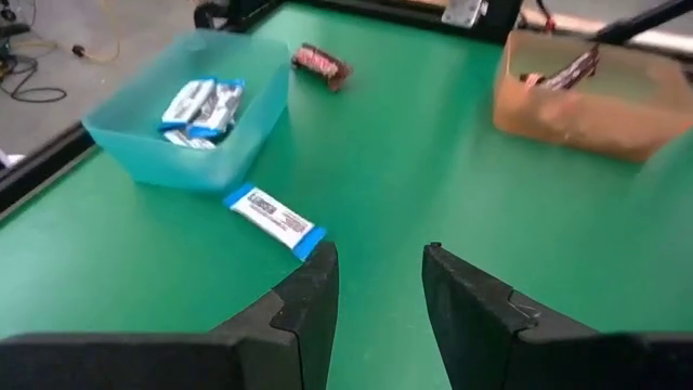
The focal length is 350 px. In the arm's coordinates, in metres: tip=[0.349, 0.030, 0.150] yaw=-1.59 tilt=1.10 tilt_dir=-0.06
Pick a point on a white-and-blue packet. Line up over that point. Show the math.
White-and-blue packet: at (274, 217)
Where the gripper would land: below the image
Offset right in the image ≈ -0.065 m
Offset up in the image ≈ 0.131 m
Image right, in the arm's axes = (cos(yaw), sin(yaw)) = (cos(-1.59), sin(-1.59)) = (-0.019, -1.000)
Image up, in the arm's axes = (-sin(yaw), cos(yaw)) = (1.000, -0.019)
Move = offset right · image right + offset up · image up = -0.065 · (-0.019, -1.000) + 0.131 · (1.000, -0.019) = (0.132, 0.063) m
Target = tip + move = (0.349, 0.030) + (0.132, 0.063) = (0.481, 0.093) m
Length of the move = √(0.132² + 0.063²) = 0.146 m
Lined up before moving (within 0.02 m)? 0.146 ≥ 0.02, so no
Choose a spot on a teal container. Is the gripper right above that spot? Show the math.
Teal container: at (191, 108)
Where the gripper would land: below the image
Offset right in the image ≈ -0.171 m
Offset up in the image ≈ 0.263 m
Image right, in the arm's axes = (cos(yaw), sin(yaw)) = (cos(-1.59), sin(-1.59)) = (-0.019, -1.000)
Image up, in the arm's axes = (-sin(yaw), cos(yaw)) = (1.000, -0.019)
Move = offset right · image right + offset up · image up = -0.171 · (-0.019, -1.000) + 0.263 · (1.000, -0.019) = (0.266, 0.166) m
Target = tip + move = (0.349, 0.030) + (0.266, 0.166) = (0.615, 0.196) m
Length of the move = √(0.266² + 0.166²) = 0.314 m
Lined up (within 0.02 m)? 0.314 ≥ 0.02, so no
